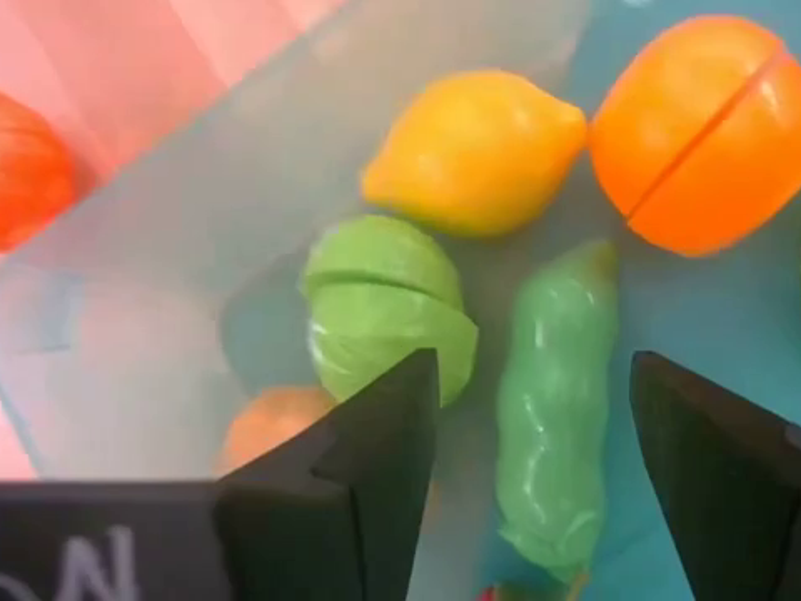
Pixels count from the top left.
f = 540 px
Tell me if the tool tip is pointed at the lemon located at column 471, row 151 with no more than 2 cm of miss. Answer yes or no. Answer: No
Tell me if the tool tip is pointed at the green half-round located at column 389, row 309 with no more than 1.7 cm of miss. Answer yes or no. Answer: No
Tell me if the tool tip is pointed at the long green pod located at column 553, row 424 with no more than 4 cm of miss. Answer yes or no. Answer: Yes
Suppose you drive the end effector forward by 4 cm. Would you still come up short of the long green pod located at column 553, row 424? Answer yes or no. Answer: No
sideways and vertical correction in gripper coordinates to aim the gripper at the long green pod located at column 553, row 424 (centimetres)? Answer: Right by 0.7 cm, down by 2.1 cm
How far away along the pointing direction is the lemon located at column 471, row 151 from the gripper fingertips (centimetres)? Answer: Roughly 4.3 cm
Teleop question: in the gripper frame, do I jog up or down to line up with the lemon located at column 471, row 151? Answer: Up
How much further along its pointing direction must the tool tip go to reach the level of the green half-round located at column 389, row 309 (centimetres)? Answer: Roughly 2.6 cm
